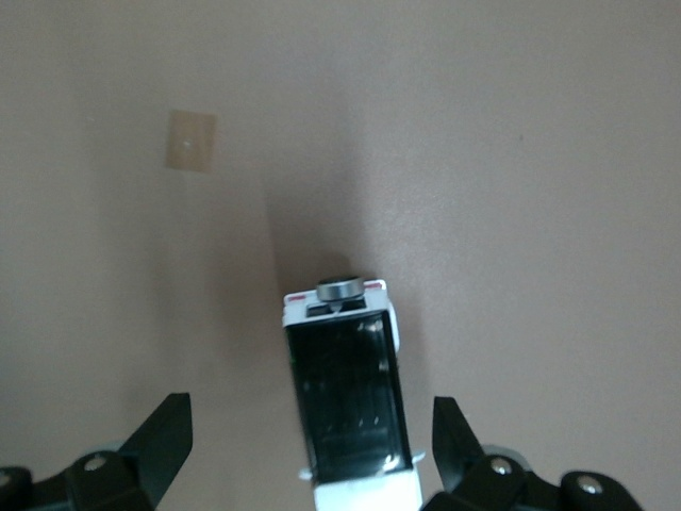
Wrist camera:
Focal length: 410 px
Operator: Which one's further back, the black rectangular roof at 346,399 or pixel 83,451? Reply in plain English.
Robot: The more distant is pixel 83,451.
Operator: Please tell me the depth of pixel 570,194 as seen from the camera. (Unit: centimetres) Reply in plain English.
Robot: Approximately 21.5 centimetres.
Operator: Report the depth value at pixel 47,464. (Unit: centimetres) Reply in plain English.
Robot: The depth is 21.7 centimetres.
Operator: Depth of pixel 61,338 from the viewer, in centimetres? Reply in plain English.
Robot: Its depth is about 21.2 centimetres.
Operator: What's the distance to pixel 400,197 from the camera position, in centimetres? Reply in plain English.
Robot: The depth is 21.2 centimetres.
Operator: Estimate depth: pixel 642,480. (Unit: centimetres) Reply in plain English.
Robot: That's 22.9 centimetres.
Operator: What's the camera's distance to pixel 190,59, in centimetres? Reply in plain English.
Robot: I'd estimate 20.3 centimetres.
